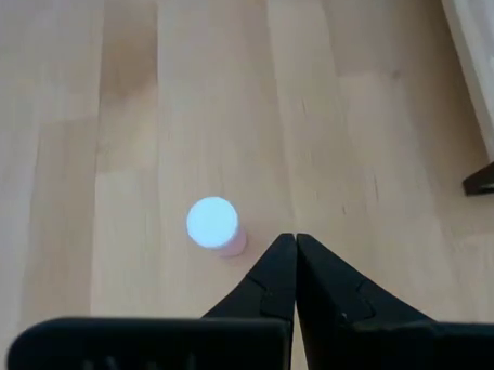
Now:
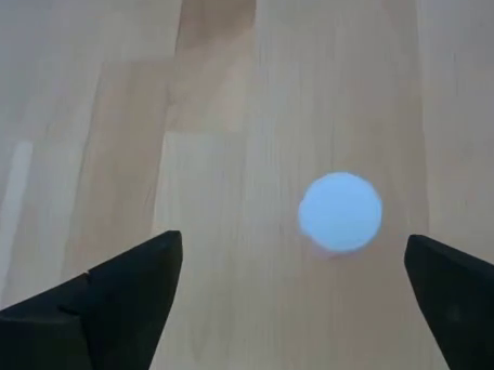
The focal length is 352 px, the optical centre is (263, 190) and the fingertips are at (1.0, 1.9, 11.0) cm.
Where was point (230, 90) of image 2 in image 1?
[143, 136]
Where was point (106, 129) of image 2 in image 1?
[48, 178]
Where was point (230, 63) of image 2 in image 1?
[141, 115]
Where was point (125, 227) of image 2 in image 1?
[71, 258]
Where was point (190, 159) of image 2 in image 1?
[117, 194]
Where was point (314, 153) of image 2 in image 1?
[207, 176]
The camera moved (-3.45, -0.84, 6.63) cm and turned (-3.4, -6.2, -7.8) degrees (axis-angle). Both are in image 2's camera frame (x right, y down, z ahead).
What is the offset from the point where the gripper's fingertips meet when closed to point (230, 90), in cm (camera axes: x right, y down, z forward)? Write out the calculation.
Same point in image 1: (143, 136)
Lens distortion: small
With the camera's turn undone = (143, 136) rotated by (3.4, 6.2, 7.8) degrees = (192, 103)
Parallax in x = 192 - 230 = -38 px
Pixels from centre = 192 - 263 = -71 px
Depth = (focal length * move right - pixels from centre * move ahead) / parallax = (352 * (-3.45) - (-71) * 6.63) / (-38) = (-1214.4 - (-470.73)) / (-38) = -743.67 / (-38) = 19.6 cm
Right of the camera = (x - centre x) * depth / focal length = (230 - 263) * 19.6 / 352 = -1.8 cm
Down from the camera = (y - centre y) * depth / focal length = (90 - 190) * 19.6 / 352 = -5.6 cm
From the fingertips = (right, down, depth) - fingertips = (-1.8, -5.6, 19.6) - (1.0, 1.9, 11.0) = (-2.8, -7.5, 8.6) cm
Between the fingers? no
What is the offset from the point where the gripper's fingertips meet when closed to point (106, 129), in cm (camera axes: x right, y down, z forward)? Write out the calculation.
Same point in image 1: (48, 178)
Lens distortion: small
With the camera's turn undone = (48, 178) rotated by (3.4, 6.2, 7.8) degrees = (101, 133)
Parallax in x = 101 - 106 = -5 px, too small to triangulate
Depth by eye ≈ 20.4 cm
Right of the camera = (x - centre x) * depth / focal length = (106 - 263) * 20.4 / 352 = -9.1 cm
Down from the camera = (y - centre y) * depth / focal length = (129 - 190) * 20.4 / 352 = -3.5 cm
From the fingertips = (right, down, depth) - fingertips = (-9.1, -3.5, 20.4) - (1.0, 1.9, 11.0) = (-10.1, -5.4, 9.4) cm
Between the fingers? no
